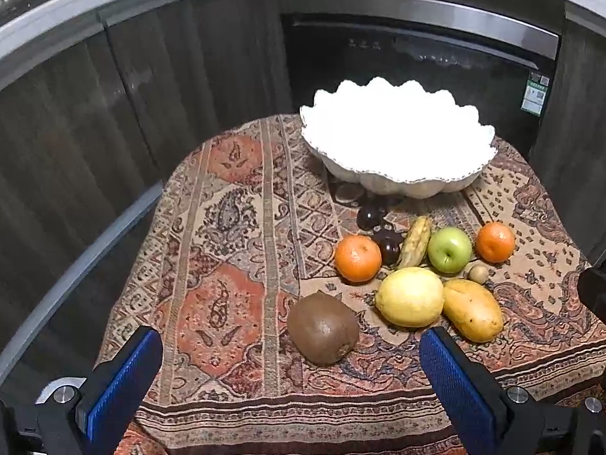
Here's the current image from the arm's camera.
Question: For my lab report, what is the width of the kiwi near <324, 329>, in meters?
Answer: 0.060

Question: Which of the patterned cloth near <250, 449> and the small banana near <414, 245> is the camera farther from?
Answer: small banana

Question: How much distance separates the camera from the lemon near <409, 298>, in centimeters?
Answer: 24.9

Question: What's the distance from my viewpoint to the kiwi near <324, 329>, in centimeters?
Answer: 24.1

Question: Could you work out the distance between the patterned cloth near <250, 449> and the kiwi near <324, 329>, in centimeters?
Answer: 12.0

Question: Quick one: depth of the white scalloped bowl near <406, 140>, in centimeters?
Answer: 46.6

